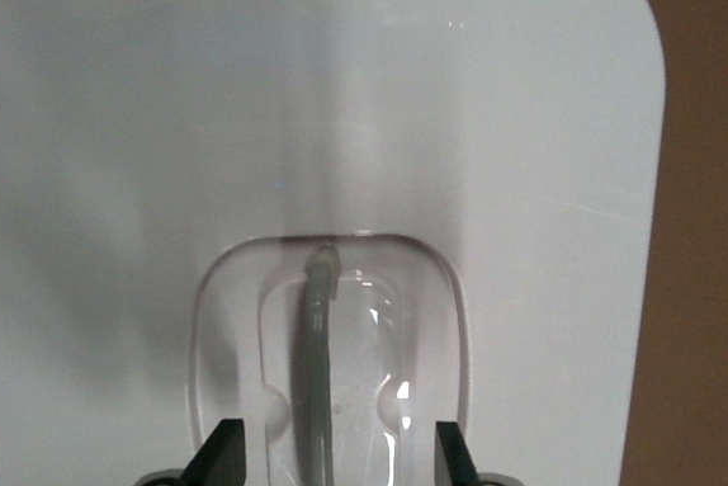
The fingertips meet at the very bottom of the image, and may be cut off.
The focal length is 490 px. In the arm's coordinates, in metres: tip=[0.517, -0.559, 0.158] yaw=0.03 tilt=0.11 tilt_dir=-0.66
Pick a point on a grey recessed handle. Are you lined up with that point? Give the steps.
Grey recessed handle: at (318, 400)
Where the gripper would land: (337, 421)
Gap right in the picture ~ -0.007 m
Gap up in the picture ~ 0.011 m
Picture right, in the arm's axes = (cos(yaw), sin(yaw)) = (cos(0.03), sin(0.03)) = (1.000, 0.030)
Picture up, in the arm's axes = (-sin(yaw), cos(yaw)) = (-0.030, 1.000)
Move = gap right * picture right + gap up * picture up = -0.007 * (1.000, 0.030) + 0.011 * (-0.030, 1.000) = (-0.007, 0.011) m
Target = tip + move = (0.517, -0.559) + (-0.007, 0.011) = (0.510, -0.548) m
Distance to move = sqrt((-0.007)**2 + 0.011**2) = 0.013 m
Lined up (within 0.02 m)? 0.013 < 0.02, so yes
